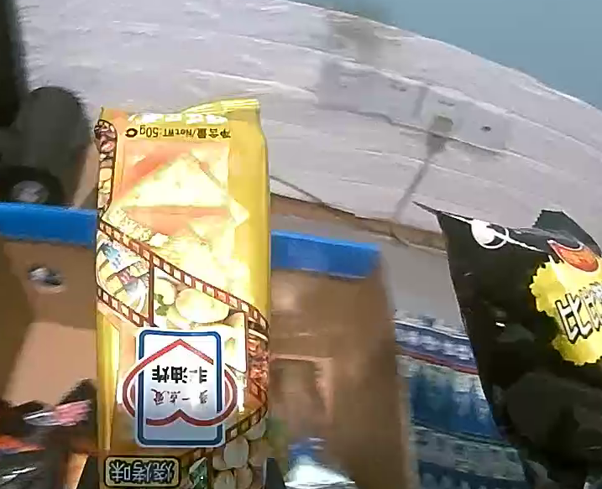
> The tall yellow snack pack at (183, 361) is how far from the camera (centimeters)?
about 9.9 centimeters
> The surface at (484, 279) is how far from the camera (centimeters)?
about 13.9 centimeters
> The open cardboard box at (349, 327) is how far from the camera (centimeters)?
about 31.8 centimeters
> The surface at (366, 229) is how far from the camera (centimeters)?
about 102.7 centimeters
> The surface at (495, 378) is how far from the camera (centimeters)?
about 13.8 centimeters
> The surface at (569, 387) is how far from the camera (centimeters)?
about 12.3 centimeters
